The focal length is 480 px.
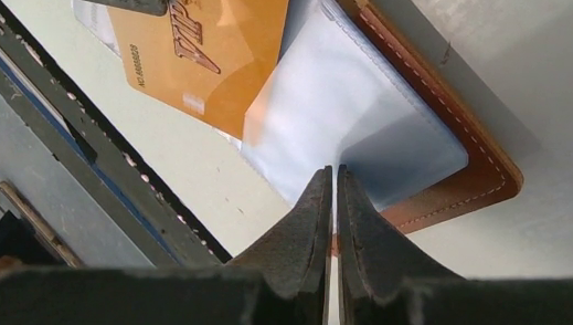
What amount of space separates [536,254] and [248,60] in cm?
9.8

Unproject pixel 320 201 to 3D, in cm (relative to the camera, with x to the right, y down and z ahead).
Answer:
(0.8, 0.9, 11.4)

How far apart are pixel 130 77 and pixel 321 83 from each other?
0.259ft

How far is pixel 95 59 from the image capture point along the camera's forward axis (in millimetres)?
248

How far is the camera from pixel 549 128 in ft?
0.335

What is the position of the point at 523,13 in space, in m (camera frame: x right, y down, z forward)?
(0.048, -0.030, 0.090)

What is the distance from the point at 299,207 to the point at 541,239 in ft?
0.222

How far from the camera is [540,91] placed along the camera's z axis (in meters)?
0.098

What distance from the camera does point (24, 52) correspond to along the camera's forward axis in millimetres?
313

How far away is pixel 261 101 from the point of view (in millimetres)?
153

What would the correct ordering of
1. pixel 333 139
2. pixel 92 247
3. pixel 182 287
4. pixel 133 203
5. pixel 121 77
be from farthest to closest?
1. pixel 92 247
2. pixel 133 203
3. pixel 121 77
4. pixel 333 139
5. pixel 182 287

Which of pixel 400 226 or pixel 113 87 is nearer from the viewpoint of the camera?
pixel 400 226

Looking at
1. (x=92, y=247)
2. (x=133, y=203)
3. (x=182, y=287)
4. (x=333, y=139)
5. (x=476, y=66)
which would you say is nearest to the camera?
(x=182, y=287)

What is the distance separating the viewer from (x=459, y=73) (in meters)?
0.109

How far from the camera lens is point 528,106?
0.336ft

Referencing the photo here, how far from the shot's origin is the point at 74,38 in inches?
9.89

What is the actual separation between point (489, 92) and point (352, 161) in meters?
0.047

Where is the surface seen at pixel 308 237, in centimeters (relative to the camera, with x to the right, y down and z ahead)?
(0.4, 1.4, 9.2)

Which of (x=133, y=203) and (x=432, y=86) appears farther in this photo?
(x=133, y=203)

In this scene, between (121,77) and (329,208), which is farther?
(121,77)

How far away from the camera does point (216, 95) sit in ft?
0.525

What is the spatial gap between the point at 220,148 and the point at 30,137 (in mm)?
276

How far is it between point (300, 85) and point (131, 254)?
1.137 feet
